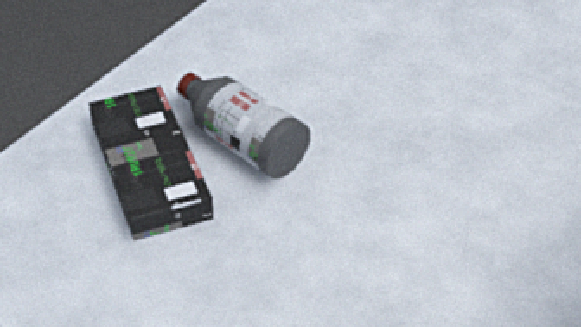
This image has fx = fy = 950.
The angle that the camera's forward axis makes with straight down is 46°.
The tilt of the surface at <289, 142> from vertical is 1°.
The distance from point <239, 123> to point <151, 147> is 9.7cm.
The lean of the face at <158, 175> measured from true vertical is 90°.
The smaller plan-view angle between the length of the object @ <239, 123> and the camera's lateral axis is 43°.
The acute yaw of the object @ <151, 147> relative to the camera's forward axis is 23°.
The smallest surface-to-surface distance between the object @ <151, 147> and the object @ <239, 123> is 1.5cm.
